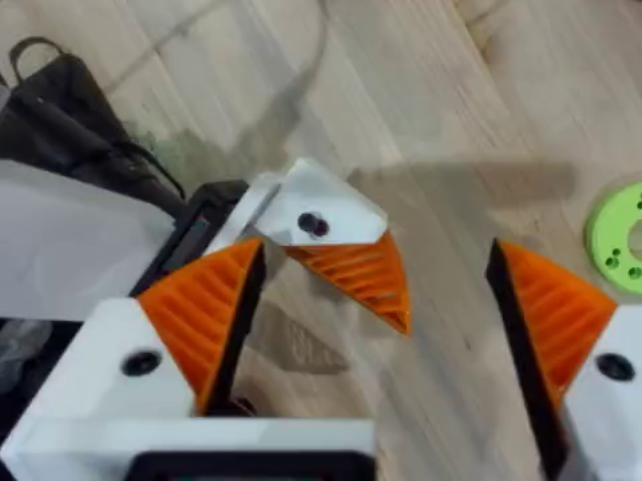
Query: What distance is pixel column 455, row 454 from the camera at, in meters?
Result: about 0.422 meters
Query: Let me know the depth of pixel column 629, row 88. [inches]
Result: about 13.9 inches
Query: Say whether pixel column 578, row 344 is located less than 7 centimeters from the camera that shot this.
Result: nope
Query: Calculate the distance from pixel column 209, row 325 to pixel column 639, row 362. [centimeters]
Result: about 11.0 centimeters
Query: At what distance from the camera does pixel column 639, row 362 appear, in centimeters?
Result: about 11.0 centimeters
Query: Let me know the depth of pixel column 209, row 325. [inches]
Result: about 5.4 inches
